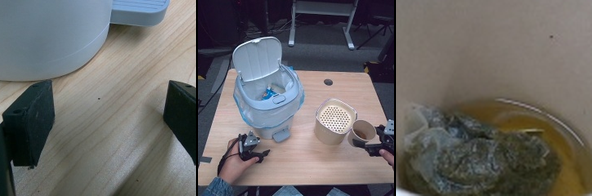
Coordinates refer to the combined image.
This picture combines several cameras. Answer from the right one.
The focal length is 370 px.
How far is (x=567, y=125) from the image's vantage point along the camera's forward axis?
138mm

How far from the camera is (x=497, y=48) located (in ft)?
0.414

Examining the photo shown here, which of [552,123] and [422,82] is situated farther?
[552,123]

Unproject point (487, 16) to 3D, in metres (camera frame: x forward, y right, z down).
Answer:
(0.113, -0.002, -0.025)

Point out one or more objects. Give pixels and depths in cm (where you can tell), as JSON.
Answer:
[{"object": "paper cup", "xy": [509, 87], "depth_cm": 14.4}, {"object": "soaked tea bag", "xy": [475, 164]}]

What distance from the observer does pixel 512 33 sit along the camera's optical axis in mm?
119

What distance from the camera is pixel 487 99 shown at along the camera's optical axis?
0.489ft

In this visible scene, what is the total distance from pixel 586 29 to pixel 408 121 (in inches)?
2.55

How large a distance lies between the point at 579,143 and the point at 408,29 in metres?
0.071

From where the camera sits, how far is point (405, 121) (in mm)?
124

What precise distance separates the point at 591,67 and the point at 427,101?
0.057 metres

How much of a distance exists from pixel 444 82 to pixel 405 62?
1.01 inches

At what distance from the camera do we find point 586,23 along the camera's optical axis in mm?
98

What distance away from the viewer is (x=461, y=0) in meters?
0.106

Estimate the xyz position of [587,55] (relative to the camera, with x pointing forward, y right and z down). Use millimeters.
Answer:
(105, 26, -12)

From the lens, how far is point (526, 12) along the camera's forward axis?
11.0cm

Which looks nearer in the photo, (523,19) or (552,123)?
(523,19)
